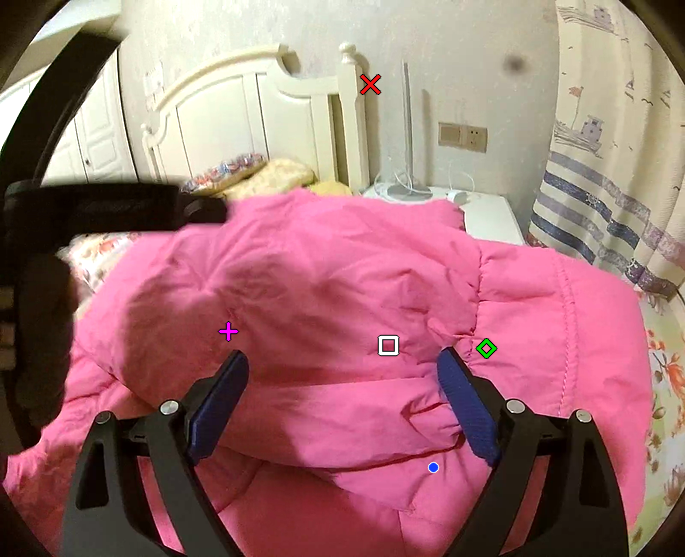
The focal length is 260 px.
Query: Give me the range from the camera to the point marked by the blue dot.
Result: 91 millimeters.
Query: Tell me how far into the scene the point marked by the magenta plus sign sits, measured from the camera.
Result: 136 millimeters.
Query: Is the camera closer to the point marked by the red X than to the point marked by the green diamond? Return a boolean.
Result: False
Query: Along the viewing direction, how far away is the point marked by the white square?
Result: 117 millimeters.
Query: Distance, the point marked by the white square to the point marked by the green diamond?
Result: 48 millimeters.
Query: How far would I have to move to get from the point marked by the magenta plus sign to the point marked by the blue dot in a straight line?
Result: 125 millimeters.
